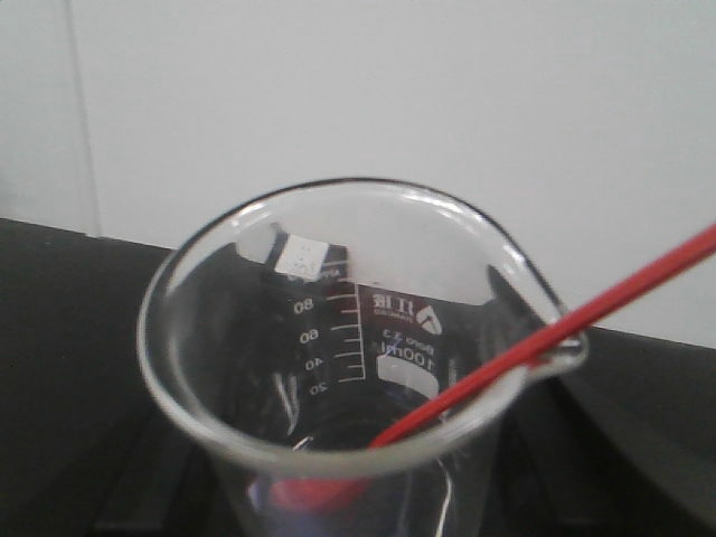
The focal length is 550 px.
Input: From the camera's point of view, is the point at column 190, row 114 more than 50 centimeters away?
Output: yep
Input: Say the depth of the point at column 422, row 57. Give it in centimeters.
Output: 81.0 centimeters
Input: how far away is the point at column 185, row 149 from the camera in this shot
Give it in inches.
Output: 39.0 inches
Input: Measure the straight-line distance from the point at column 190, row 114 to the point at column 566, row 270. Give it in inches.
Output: 26.6 inches
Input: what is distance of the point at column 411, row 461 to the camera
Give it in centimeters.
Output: 8.1 centimeters
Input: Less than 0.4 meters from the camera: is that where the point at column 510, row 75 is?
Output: nope
